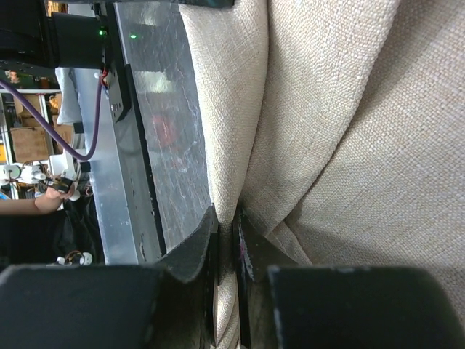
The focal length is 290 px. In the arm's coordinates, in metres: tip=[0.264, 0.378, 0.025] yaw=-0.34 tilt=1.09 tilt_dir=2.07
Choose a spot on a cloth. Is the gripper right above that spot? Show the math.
Cloth: at (331, 99)
Spot straight below the gripper: (254, 207)
Offset right in the picture ≈ 0.053 m
Offset up in the picture ≈ 0.057 m
Picture right, in the arm's axes = (cos(yaw), sin(yaw)) = (cos(-0.34), sin(-0.34)) = (0.943, -0.333)
Picture up, in the arm's axes = (-sin(yaw), cos(yaw)) = (0.333, 0.943)
Move = offset right × picture right + offset up × picture up = 0.053 × (0.943, -0.333) + 0.057 × (0.333, 0.943) = (0.069, 0.036) m
Target = tip + move = (0.264, 0.378) + (0.069, 0.036) = (0.333, 0.414) m
Length of the move = √(0.069² + 0.036²) = 0.078 m
Lined up (within 0.02 m)? 0.078 ≥ 0.02, so no
